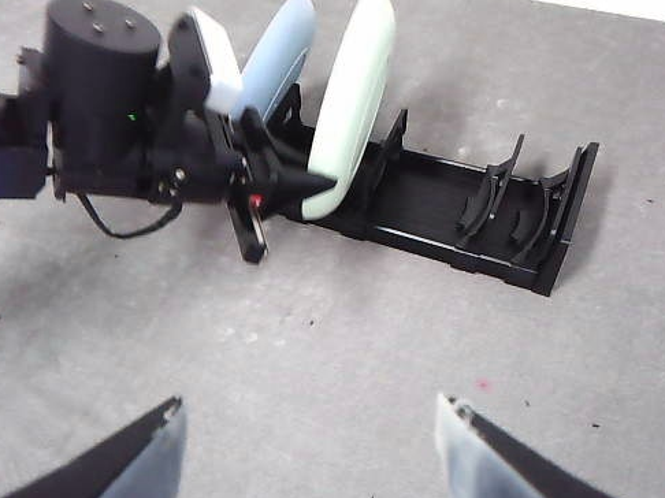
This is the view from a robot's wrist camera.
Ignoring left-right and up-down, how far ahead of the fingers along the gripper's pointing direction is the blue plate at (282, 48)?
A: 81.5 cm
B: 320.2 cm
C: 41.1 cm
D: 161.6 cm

C: 41.1 cm

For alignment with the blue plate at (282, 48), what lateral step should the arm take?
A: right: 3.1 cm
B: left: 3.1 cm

B: left: 3.1 cm

